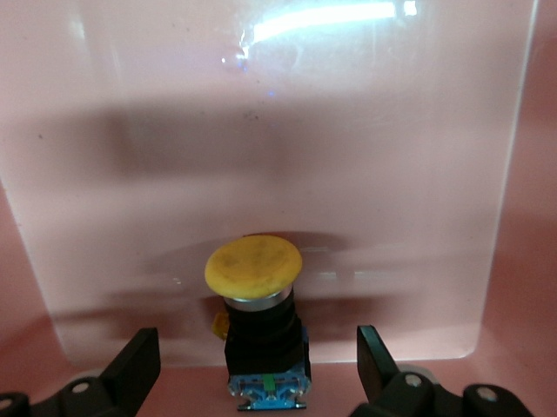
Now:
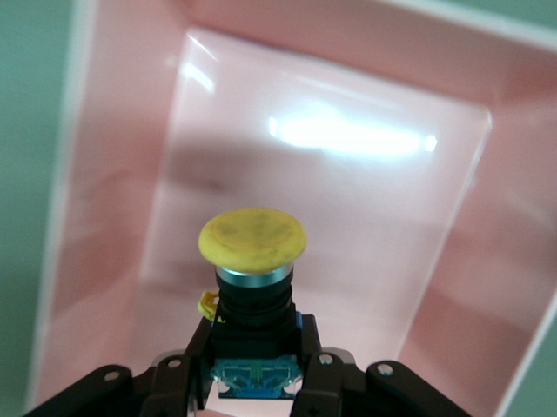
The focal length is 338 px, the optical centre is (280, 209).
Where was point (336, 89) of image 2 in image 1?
out of view
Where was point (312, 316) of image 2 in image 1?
on the gripper
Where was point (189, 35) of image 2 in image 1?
out of view
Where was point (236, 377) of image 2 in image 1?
moved
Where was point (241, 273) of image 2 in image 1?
moved
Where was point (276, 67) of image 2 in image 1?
out of view
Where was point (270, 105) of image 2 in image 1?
out of view
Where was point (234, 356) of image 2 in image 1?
moved
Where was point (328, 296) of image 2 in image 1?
[339, 106]
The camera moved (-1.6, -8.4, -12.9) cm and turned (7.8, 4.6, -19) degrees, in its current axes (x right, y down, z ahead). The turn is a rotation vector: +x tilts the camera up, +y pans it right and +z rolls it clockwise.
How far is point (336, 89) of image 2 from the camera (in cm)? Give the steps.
Match in image 1: out of view, so can't triangulate
Depth ~ 23.0 cm
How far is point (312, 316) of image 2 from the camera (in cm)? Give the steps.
Match in image 1: it moves with the camera, so can't triangulate
Depth ~ 15.7 cm
